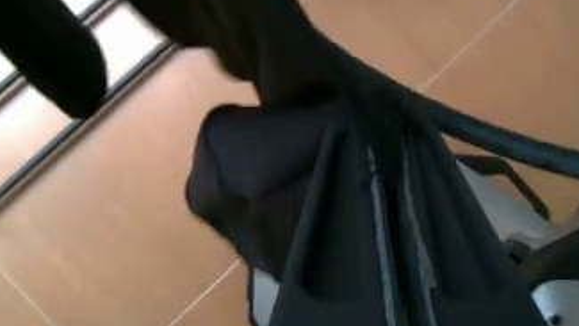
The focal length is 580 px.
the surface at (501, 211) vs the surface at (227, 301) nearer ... surface at (501, 211)
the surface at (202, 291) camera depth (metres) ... 1.31
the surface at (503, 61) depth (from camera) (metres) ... 1.35
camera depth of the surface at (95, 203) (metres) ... 1.31
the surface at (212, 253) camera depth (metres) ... 1.32
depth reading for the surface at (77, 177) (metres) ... 1.31
